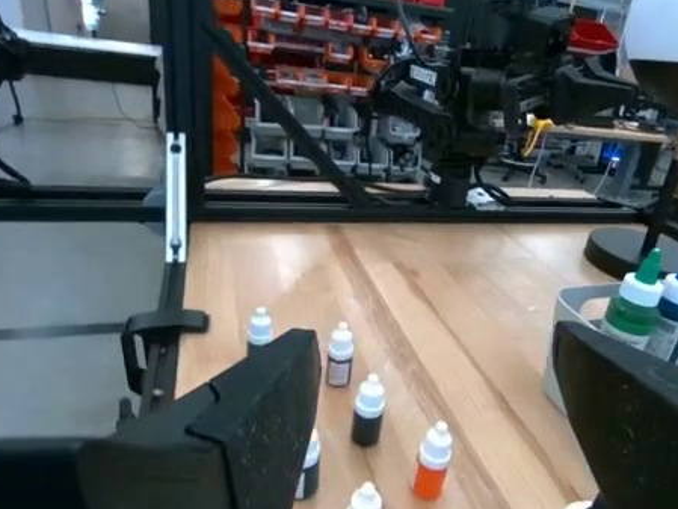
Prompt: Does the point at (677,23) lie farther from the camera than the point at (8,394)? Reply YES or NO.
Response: NO

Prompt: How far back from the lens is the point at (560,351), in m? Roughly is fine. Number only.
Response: 0.10

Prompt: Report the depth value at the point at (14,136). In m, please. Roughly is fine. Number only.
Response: 3.96

